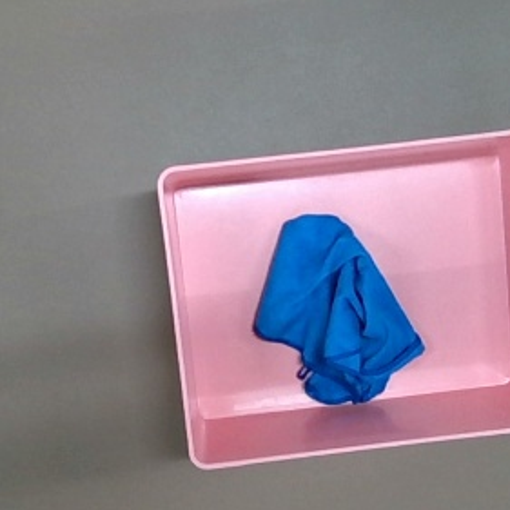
Input: Were the photo reflected across its horizontal midline, where would the blue rag end up, right or left?
Output: right
Input: If you swept your gaze across the photo from one side edge to the other, which edge, right or left, should you start from to reach the blue rag as late as possible?
Output: left
